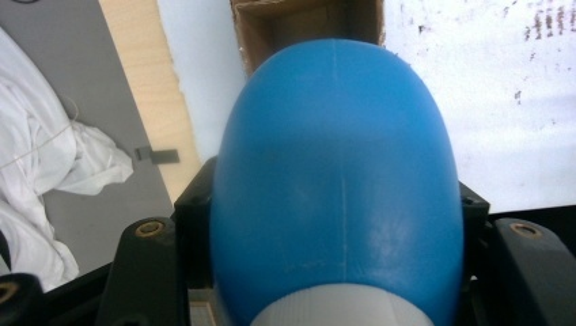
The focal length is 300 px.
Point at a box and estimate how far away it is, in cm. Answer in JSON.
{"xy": [283, 30], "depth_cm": 34.3}
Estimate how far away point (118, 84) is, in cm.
107.0
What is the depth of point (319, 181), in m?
0.07
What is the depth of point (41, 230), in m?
1.31
